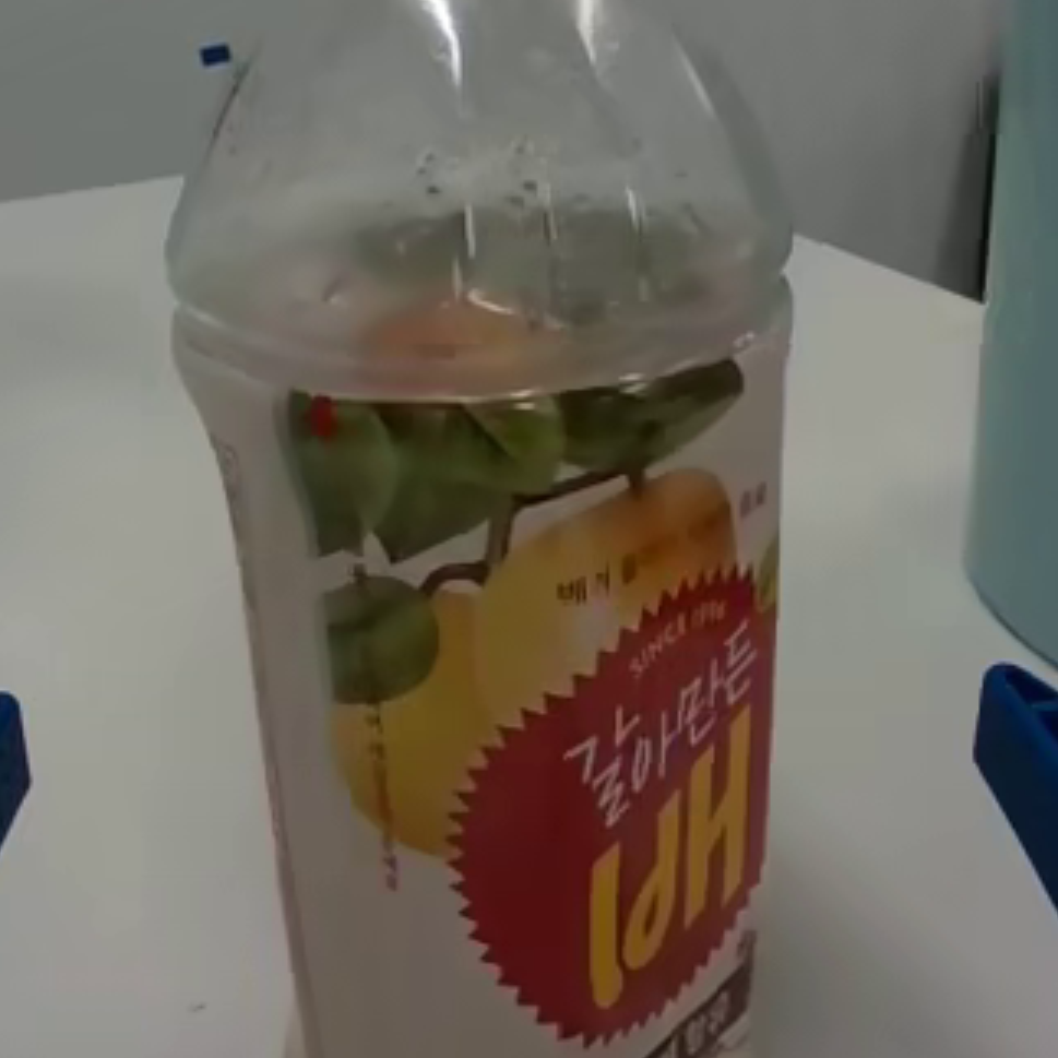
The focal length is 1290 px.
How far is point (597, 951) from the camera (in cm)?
14.1
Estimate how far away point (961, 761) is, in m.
0.28
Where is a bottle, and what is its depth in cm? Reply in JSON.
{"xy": [509, 607], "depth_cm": 12.2}
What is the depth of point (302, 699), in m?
0.14
